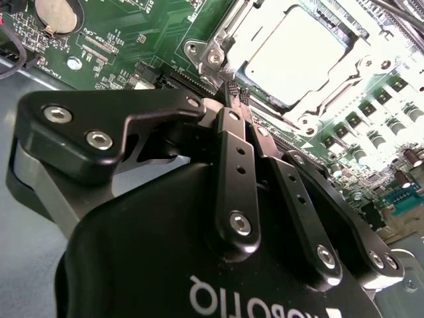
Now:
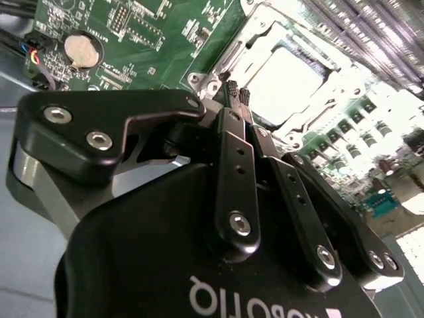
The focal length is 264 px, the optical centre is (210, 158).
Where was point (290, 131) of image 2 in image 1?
[304, 113]
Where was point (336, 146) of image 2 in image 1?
[357, 132]
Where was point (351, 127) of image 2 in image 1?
[375, 109]
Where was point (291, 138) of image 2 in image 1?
[304, 122]
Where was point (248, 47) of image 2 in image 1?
[257, 6]
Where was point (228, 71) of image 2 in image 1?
[232, 38]
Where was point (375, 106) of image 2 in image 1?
[405, 84]
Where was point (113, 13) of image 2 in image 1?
out of view
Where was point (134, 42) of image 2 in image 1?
[120, 2]
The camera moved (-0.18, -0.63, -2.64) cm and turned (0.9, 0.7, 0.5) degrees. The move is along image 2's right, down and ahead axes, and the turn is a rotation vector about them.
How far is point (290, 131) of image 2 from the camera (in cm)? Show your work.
Match in image 1: (304, 113)
Lens distortion: small
Corrected for the turn = (304, 113) rotated by (-0.9, -0.7, -0.5) degrees = (300, 117)
Parallax in y = 117 - 131 = -14 px
Pixels from centre = 117 - 158 = -41 px
Depth = (focal length * move down - pixels from centre * move ahead) / parallax = (264 * (-0.63) - (-41) * (-2.64)) / (-14) = (-166.32 - 108.24) / (-14) = -274.56 / (-14) = 19.6 cm
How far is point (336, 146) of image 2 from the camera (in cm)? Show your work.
Match in image 1: (357, 132)
Lens distortion: small
Corrected for the turn = (357, 132) rotated by (-0.9, -0.7, -0.5) degrees = (352, 135)
Parallax in x = 352 - 336 = 16 px
Pixels from centre = 352 - 210 = 142 px
Depth = (focal length * move right - pixels from centre * move ahead) / parallax = (264 * (-0.18) - 142 * (-2.64)) / 16 = (-47.52 - (-374.88)) / 16 = 327.36 / 16 = 20.5 cm
